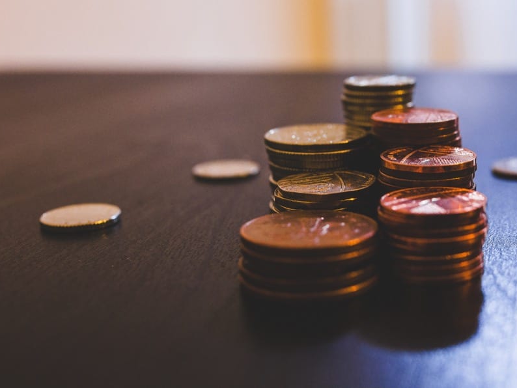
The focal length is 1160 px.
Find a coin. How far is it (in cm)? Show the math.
Location: (308, 232)
Endpoints: (240, 234), (376, 230)
Apparent size = sqrt((376 - 240)^2 + (234 - 230)^2) = 136 px
Actual size ≈ 2.6 cm
Distance = focal length * actual size / apparent size = 1160 * 2.6 / 136 = 22.2 cm
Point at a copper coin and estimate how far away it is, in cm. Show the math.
Location: (311, 295)
Endpoints: (249, 293), (376, 283)
Apparent size = sqrt((376 - 249)^2 + (293 - 283)^2) = 127 px
Actual size ≈ 2.3 cm
Distance = focal length * actual size / apparent size = 1160 * 2.3 / 127 = 21.0 cm
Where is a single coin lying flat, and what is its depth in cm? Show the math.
Location: (81, 217)
Endpoints: (39, 221), (121, 212)
Apparent size = sqrt((121 - 39)^2 + (221 - 212)^2) = 82 px
Actual size ≈ 1.9 cm
Distance = focal length * actual size / apparent size = 1160 * 1.9 / 82 = 26.9 cm
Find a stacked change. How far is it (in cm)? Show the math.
Location: (308, 255)
Endpoints: (239, 260), (376, 252)
Apparent size = sqrt((376 - 239)^2 + (260 - 252)^2) = 137 px
Actual size ≈ 2.5 cm
Distance = focal length * actual size / apparent size = 1160 * 2.5 / 137 = 21.2 cm
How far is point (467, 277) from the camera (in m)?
0.223
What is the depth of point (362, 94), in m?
0.307
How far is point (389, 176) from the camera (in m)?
0.253
